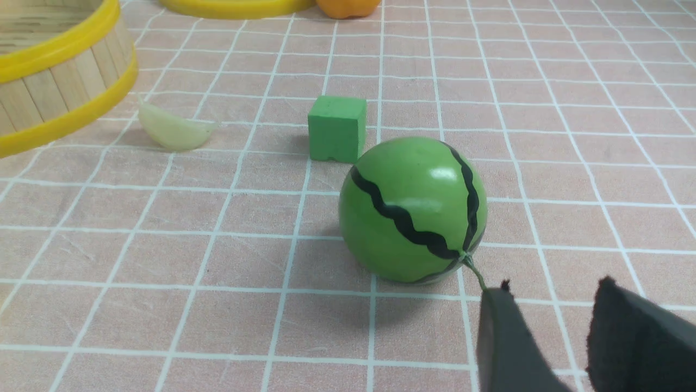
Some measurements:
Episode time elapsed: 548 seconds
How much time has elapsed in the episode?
548 seconds

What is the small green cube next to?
The green cube is next to the round green toy watermelon.

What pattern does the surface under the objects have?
It has a grid of pale lines on a pinkish-beige background.

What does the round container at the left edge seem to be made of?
It seems to be made of light wood or bamboo strips with yellow rims.

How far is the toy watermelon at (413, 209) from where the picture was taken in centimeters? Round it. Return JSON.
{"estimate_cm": 23}

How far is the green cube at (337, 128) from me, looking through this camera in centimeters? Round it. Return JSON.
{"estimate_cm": 33}

